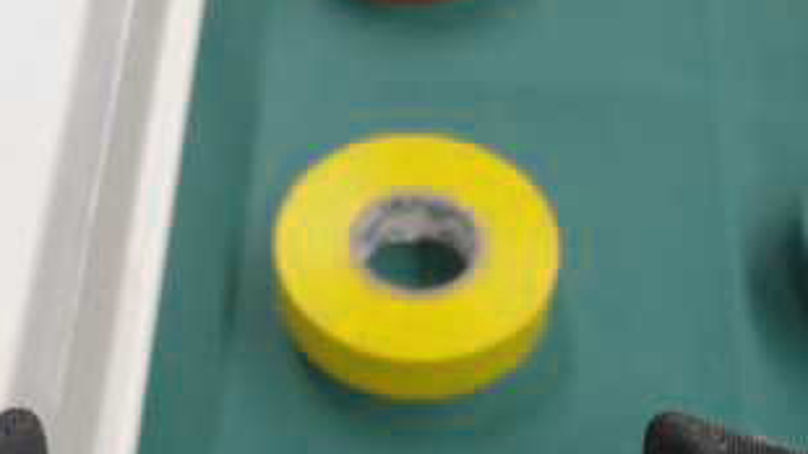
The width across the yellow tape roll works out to 7.3 centimeters.
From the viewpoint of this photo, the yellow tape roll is 41.9 centimeters away.
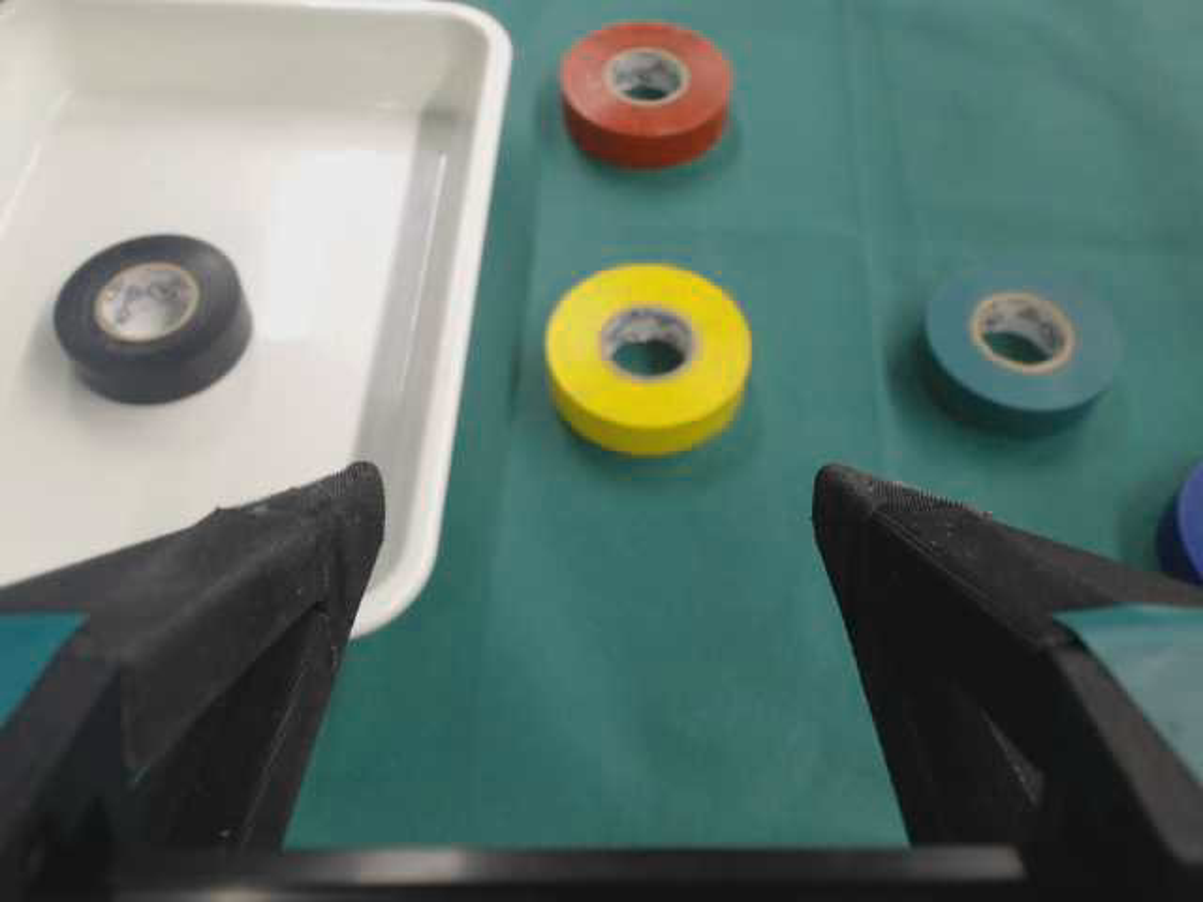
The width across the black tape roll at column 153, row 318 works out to 6.5 centimeters.
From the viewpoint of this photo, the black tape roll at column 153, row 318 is 45.3 centimeters away.
